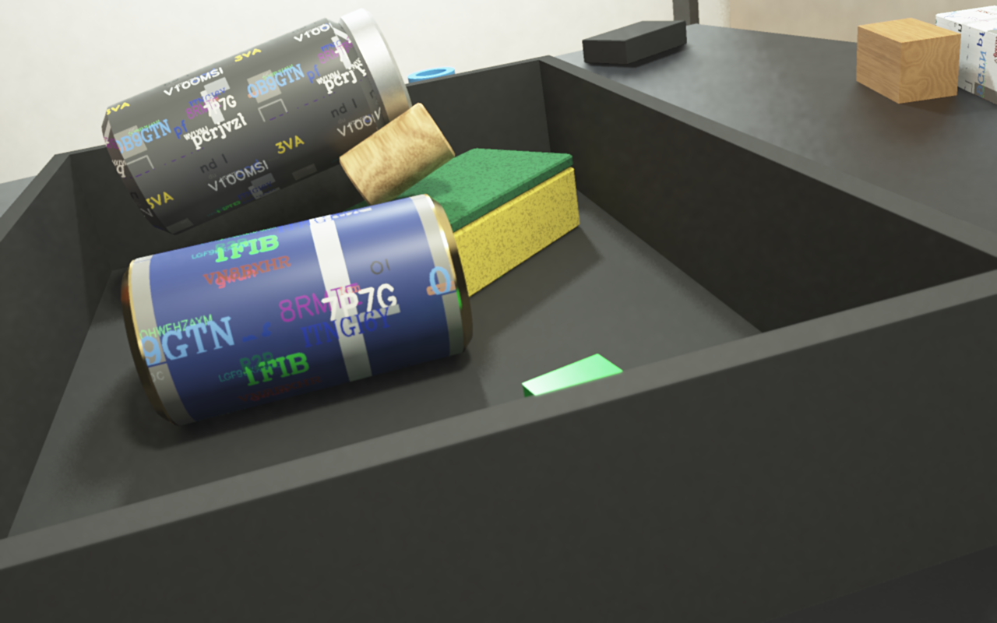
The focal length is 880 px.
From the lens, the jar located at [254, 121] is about 39.6 centimetres away.
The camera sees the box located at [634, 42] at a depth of 86.9 centimetres.
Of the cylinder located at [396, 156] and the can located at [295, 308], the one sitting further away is the cylinder.
